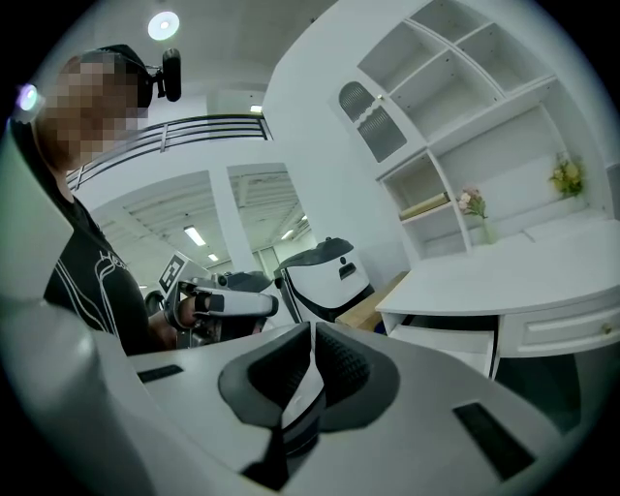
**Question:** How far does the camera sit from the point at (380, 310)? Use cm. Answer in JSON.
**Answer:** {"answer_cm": 49.8}

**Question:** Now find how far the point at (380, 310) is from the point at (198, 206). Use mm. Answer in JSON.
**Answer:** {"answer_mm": 3060}

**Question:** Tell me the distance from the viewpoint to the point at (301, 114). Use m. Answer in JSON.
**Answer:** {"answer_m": 1.375}

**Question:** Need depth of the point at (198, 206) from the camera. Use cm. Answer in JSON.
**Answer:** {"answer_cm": 221.9}

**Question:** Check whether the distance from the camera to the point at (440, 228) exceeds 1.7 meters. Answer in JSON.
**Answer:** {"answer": false}

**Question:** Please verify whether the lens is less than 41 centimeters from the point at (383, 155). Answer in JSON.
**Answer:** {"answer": false}

